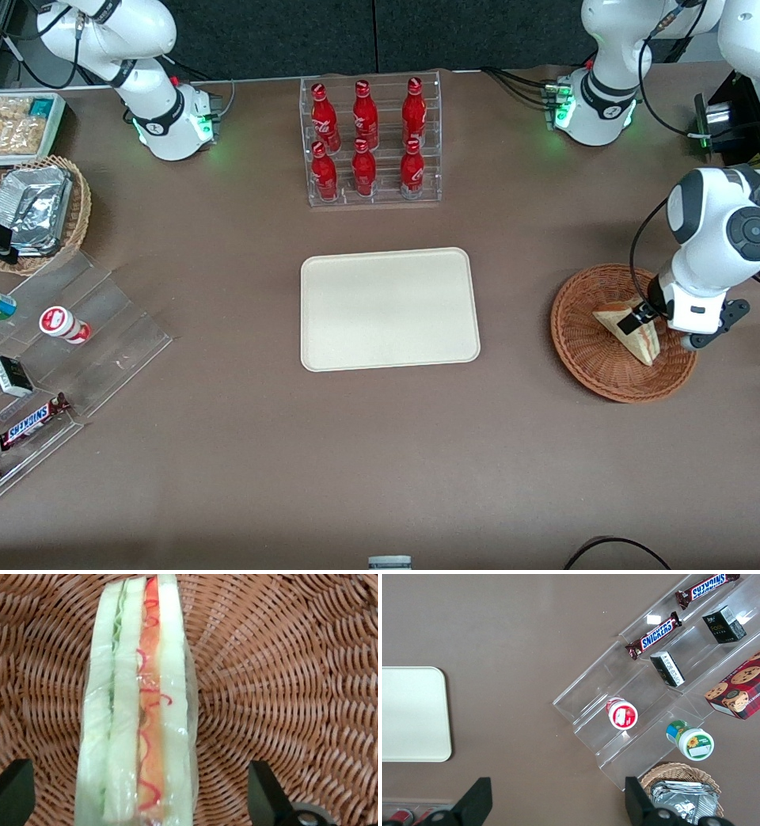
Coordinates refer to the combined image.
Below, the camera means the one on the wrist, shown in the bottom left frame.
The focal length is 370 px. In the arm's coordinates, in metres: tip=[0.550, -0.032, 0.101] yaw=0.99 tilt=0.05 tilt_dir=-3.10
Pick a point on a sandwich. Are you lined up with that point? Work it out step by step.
Sandwich: pixel (141, 729)
Going straight down, the gripper lands at: (143, 766)
Error right in the picture ≈ -0.001 m
Error up in the picture ≈ 0.017 m
Picture right, in the arm's axes = (cos(yaw), sin(yaw)) = (cos(0.99), sin(0.99)) = (0.549, 0.836)
Picture up, in the arm's axes = (-sin(yaw), cos(yaw)) = (-0.836, 0.549)
Move = error right · picture right + error up · picture up = -0.001 · (0.549, 0.836) + 0.017 · (-0.836, 0.549) = (-0.015, 0.008) m
Target = tip + move = (0.550, -0.032) + (-0.015, 0.008) = (0.535, -0.024) m
Distance to move = √((-0.015)² + 0.008²) = 0.017 m
Lined up (within 0.02 m)? 0.017 < 0.02, so yes
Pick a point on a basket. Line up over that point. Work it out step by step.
Basket: pixel (310, 606)
Going straight down, the gripper lands at: (143, 766)
Error right in the picture ≈ 0.105 m
Error up in the picture ≈ 0.069 m
Picture right, in the arm's axes = (cos(yaw), sin(yaw)) = (cos(0.99), sin(0.99)) = (0.549, 0.836)
Picture up, in the arm's axes = (-sin(yaw), cos(yaw)) = (-0.836, 0.549)
Move = error right · picture right + error up · picture up = 0.105 · (0.549, 0.836) + 0.069 · (-0.836, 0.549) = (0.000, 0.126) m
Target = tip + move = (0.550, -0.032) + (0.000, 0.126) = (0.550, 0.094) m
Distance to move = √(0.000² + 0.126²) = 0.126 m
Lined up already (within 0.02 m)? 0.126 ≥ 0.02, so no
